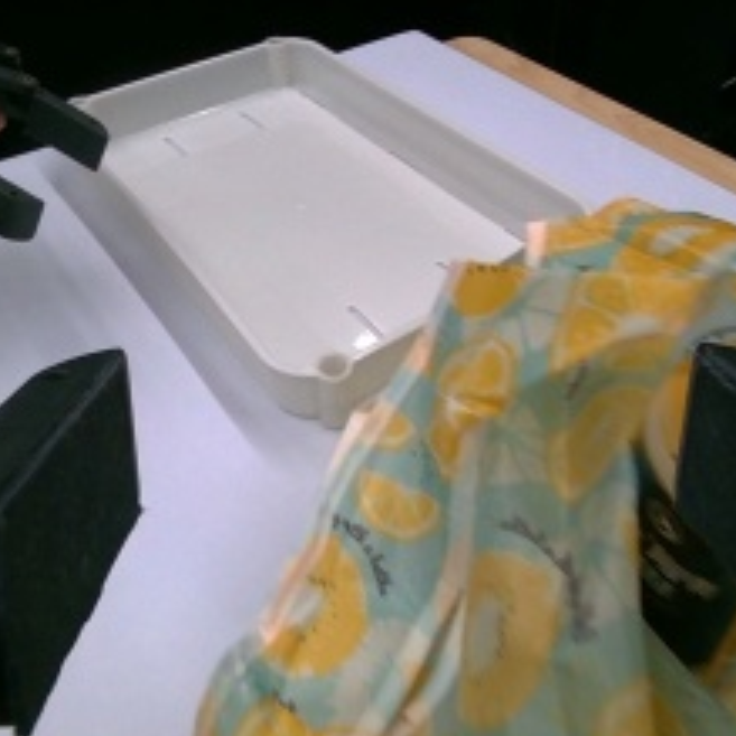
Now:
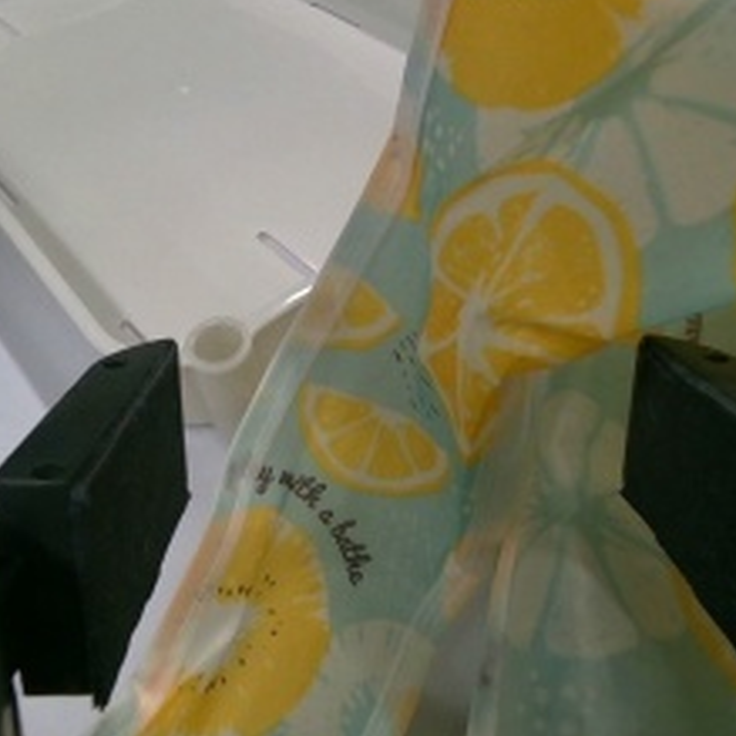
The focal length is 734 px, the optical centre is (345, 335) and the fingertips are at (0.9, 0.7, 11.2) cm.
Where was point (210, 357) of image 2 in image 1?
[328, 373]
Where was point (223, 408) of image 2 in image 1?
[331, 405]
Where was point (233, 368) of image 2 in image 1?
[341, 380]
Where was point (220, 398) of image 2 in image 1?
[330, 398]
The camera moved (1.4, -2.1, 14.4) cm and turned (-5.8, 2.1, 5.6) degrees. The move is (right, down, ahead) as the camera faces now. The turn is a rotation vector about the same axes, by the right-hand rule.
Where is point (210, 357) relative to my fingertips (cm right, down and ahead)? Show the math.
Same point in image 1: (328, 373)
Lens distortion: small
Without the rotation = (328, 373) rotated by (5.8, -2.1, -5.6) degrees = (301, 302)
Shift in x = 301 − 210 = 91 px
Pixels from centre = 301 − 345 = -44 px
Depth = (focal length × move right − pixels from centre × move ahead) ÷ shift = (734 × 1.4 − (-44) × 14.4) ÷ 91 = (1027.6 − (-633.6)) ÷ 91 = 1661.2 ÷ 91 = 18.3 cm
Right of the camera = (x − centre x) × depth ÷ focal length = (210 − 345) × 18.3 ÷ 734 = -3.4 cm
Down from the camera = (y − centre y) × depth ÷ focal length = (357 − 335) × 18.3 ÷ 734 = 0.5 cm
From the fingertips = (right, down, depth) − fingertips = (-3.4, 0.5, 18.3) − (0.9, 0.7, 11.2) = (-4.3, -0.2, 7.1) cm
Between the fingers? no
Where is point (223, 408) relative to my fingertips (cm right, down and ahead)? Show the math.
Same point in image 1: (331, 405)
Lens distortion: small
Without the rotation = (331, 405) rotated by (5.8, -2.1, -5.6) degrees = (307, 333)
Shift in x = 307 − 223 = 84 px
Pixels from centre = 307 − 345 = -38 px
Depth = (focal length × move right − pixels from centre × move ahead) ÷ shift = (734 × 1.4 − (-38) × 14.4) ÷ 84 = (1027.6 − (-547.2)) ÷ 84 = 1574.8 ÷ 84 = 18.7 cm
Right of the camera = (x − centre x) × depth ÷ focal length = (223 − 345) × 18.7 ÷ 734 = -3.1 cm
Down from the camera = (y − centre y) × depth ÷ focal length = (408 − 335) × 18.7 ÷ 734 = 1.9 cm
From the fingertips = (right, down, depth) − fingertips = (-3.1, 1.9, 18.7) − (0.9, 0.7, 11.2) = (-4.0, 1.2, 7.5) cm
Between the fingers? no
